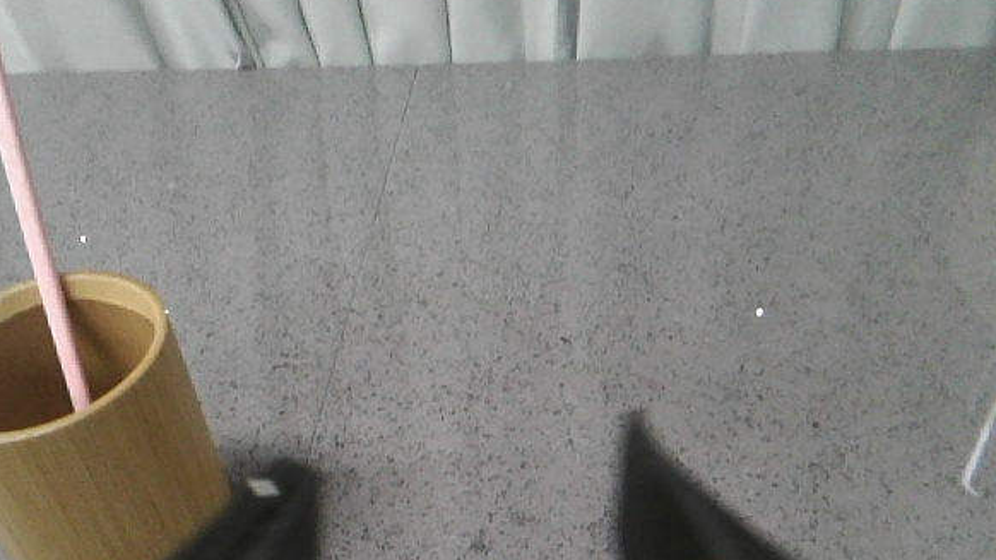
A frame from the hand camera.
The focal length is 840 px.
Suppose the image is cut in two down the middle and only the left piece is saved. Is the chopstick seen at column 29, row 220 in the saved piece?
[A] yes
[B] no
A

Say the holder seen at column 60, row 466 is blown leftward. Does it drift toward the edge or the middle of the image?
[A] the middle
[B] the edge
B

